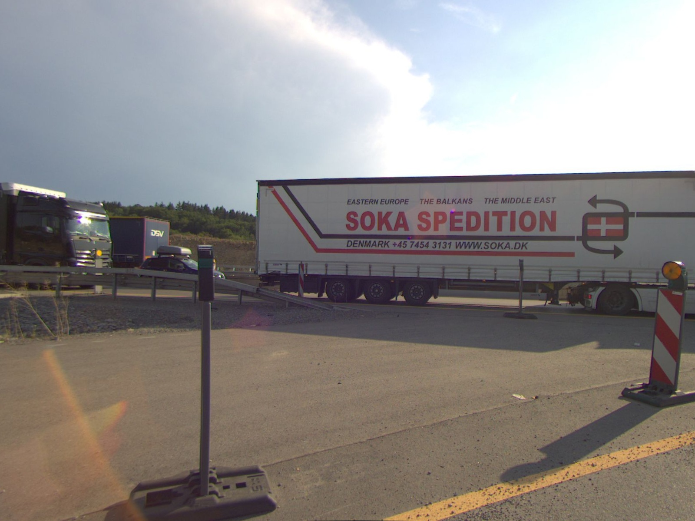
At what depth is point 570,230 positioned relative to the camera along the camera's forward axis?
12.5 m

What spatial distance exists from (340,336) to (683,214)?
1083 centimetres

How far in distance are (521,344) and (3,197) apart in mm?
20085

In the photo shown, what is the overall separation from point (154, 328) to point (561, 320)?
8.95 metres

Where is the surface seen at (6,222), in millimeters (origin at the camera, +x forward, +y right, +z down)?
(17594, -13637, -1453)

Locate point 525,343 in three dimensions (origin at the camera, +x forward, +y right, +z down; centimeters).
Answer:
(729, 308, 138)

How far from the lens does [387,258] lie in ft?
45.4

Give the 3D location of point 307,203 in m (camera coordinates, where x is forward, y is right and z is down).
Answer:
(14.52, -1.34, -1.85)

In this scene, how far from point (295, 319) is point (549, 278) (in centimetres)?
846

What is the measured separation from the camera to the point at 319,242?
47.3ft

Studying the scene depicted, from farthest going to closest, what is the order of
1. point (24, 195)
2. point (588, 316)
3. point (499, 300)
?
point (24, 195) → point (499, 300) → point (588, 316)

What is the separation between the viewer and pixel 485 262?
1310cm

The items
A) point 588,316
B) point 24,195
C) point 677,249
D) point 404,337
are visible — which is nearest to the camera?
point 404,337

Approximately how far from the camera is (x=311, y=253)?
14.5 meters

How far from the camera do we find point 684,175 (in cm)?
1181

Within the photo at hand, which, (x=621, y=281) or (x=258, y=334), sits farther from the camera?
(x=621, y=281)

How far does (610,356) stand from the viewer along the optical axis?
6395 mm

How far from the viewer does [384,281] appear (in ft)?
46.9

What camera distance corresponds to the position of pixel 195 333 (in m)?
7.50

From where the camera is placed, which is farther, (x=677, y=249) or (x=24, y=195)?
(x=24, y=195)

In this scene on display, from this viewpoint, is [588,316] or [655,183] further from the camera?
[655,183]

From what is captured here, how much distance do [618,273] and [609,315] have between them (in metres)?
1.77

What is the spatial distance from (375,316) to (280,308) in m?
2.72
